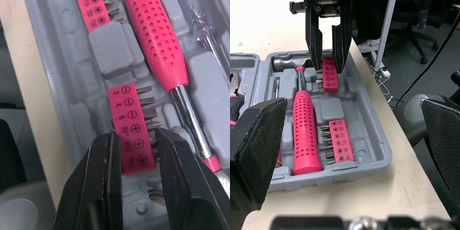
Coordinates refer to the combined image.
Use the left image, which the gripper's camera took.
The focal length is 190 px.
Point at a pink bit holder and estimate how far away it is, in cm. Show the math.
Pixel: (125, 103)
Endpoints: (120, 85), (139, 171)
Span in the image = sqrt((139 - 120)**2 + (171 - 85)**2) = 88 px
Real span ~ 4.8 cm
Distance = focal length * real span / span in the image = 190 * 4.8 / 88 = 10.4 cm
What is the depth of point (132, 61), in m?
0.116
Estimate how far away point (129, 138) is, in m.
0.096
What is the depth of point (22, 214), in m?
0.219
